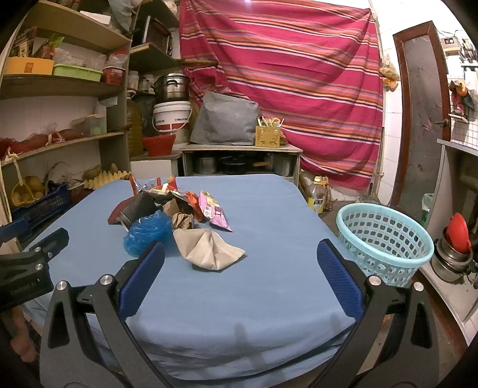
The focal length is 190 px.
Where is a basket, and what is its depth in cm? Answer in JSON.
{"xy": [385, 239], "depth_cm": 37.2}
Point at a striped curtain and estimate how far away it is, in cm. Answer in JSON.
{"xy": [299, 75], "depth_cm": 122.8}
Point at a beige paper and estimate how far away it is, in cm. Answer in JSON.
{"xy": [209, 248], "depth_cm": 25.6}
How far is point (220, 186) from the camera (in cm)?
58.3
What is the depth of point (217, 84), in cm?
129.1
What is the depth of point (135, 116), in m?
1.09
